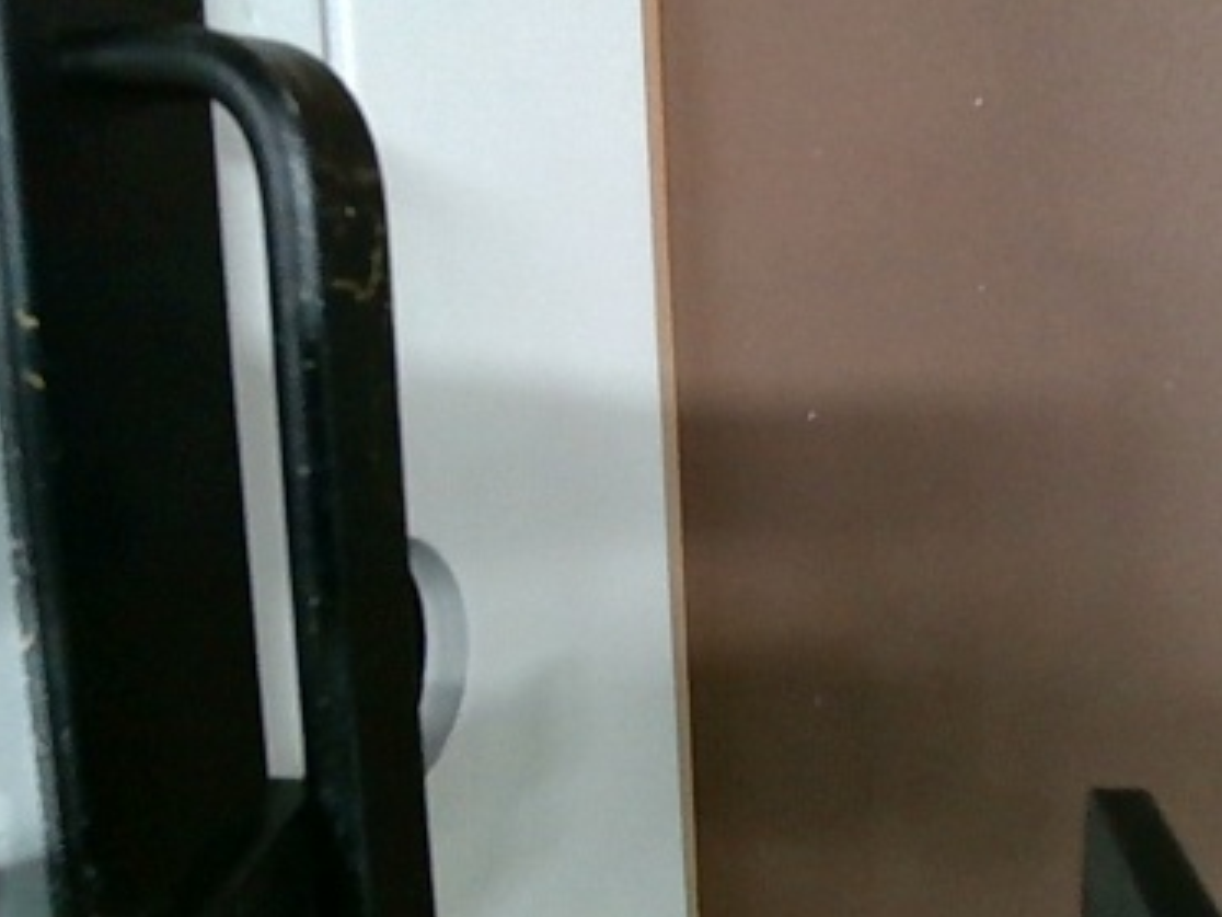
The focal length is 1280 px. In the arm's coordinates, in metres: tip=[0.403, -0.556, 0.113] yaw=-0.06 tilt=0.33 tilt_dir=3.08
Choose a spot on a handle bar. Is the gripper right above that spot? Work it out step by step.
Handle bar: pixel (339, 566)
Going straight down, the gripper lands at: (927, 611)
Gap right in the image ≈ -0.019 m
Gap up in the image ≈ 0.048 m
Image right, in the arm's axes = (cos(yaw), sin(yaw)) = (cos(-0.06), sin(-0.06)) = (0.998, -0.060)
Image up, in the arm's axes = (-sin(yaw), cos(yaw)) = (0.060, 0.998)
Move = gap right × image right + gap up × image up = -0.019 × (0.998, -0.060) + 0.048 × (0.060, 0.998) = (-0.016, 0.049) m
Target = tip + move = (0.403, -0.556) + (-0.016, 0.049) = (0.387, -0.507) m
Distance to move = √((-0.016)² + 0.049²) = 0.052 m
Lined up (within 0.02 m)? 0.052 ≥ 0.02, so no
